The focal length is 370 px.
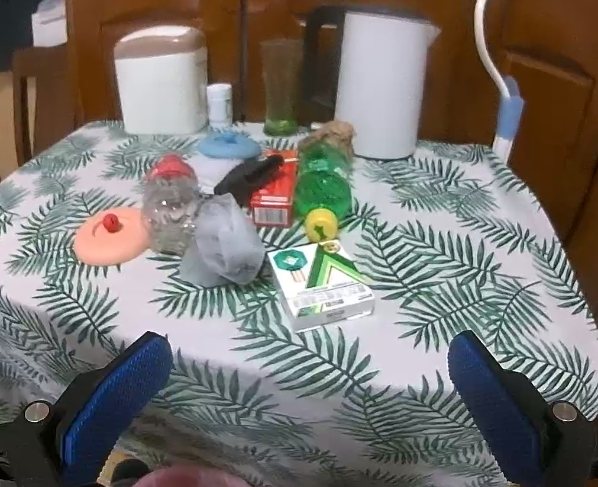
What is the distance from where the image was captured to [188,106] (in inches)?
21.71

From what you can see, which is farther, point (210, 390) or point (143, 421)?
point (143, 421)

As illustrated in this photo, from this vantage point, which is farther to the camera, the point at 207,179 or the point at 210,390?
the point at 207,179

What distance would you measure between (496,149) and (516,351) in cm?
33.1

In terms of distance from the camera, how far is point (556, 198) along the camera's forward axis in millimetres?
642

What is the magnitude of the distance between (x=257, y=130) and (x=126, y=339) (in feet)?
1.451

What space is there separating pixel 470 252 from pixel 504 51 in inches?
16.22

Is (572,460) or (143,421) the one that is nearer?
(572,460)

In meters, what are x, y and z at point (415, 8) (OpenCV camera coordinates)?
(0.188, -0.379, 0.479)

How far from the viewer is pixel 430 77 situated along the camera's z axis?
1.784 ft

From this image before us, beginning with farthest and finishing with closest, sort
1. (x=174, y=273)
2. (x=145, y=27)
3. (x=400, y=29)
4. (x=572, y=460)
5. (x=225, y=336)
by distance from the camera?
1. (x=145, y=27)
2. (x=400, y=29)
3. (x=174, y=273)
4. (x=225, y=336)
5. (x=572, y=460)

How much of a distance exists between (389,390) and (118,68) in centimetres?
60.4

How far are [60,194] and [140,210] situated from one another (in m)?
0.157

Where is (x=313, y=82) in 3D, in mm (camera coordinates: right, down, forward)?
(22, -245, 518)

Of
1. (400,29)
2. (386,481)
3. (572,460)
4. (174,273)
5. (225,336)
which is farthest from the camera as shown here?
(400,29)

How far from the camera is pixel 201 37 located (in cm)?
51.4

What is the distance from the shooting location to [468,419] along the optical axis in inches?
9.67

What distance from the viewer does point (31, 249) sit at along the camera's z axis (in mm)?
323

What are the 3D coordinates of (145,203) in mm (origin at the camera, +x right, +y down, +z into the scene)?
(-150, -39, 331)

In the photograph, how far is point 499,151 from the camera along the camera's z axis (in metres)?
0.460

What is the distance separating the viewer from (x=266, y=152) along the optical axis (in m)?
0.512

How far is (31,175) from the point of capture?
46.5 cm

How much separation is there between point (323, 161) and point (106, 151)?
0.384 m
